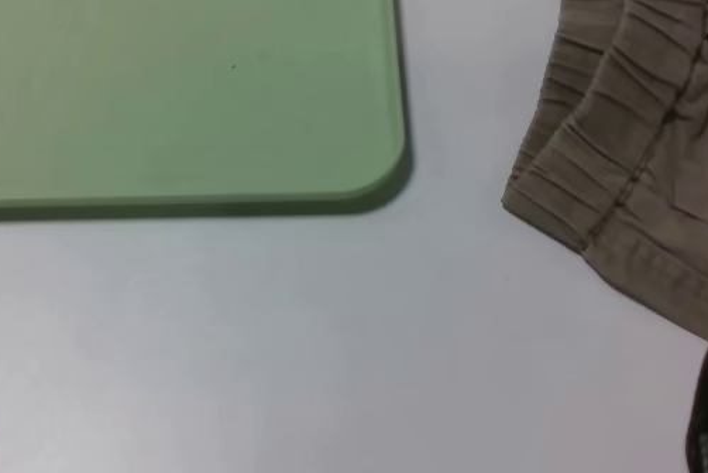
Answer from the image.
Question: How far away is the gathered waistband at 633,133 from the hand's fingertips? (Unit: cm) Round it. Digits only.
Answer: 32

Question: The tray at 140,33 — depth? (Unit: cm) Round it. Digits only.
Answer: 46

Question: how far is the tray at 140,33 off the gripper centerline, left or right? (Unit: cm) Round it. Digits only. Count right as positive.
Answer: -9

